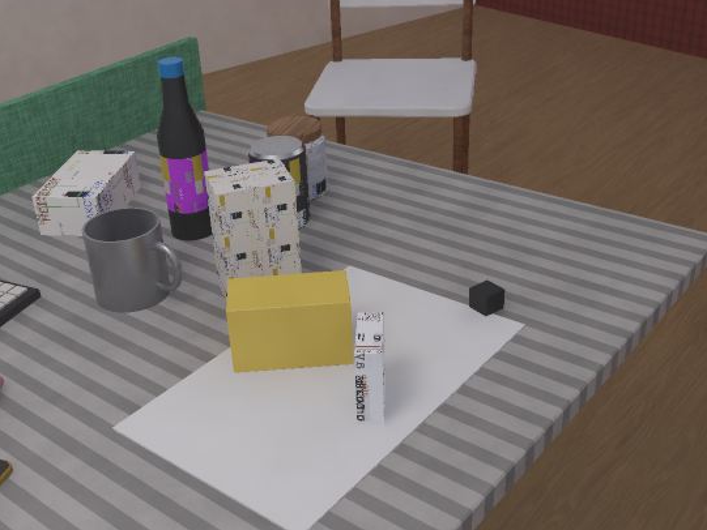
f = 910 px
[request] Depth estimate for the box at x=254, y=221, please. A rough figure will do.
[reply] Relative to the camera, the box at x=254, y=221 sits at a depth of 0.98 m.
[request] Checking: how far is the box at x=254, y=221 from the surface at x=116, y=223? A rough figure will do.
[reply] A string stretched from the box at x=254, y=221 to the surface at x=116, y=223 would measure 0.19 m.
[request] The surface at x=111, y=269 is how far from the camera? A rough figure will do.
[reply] The surface at x=111, y=269 has a depth from the camera of 1.00 m.
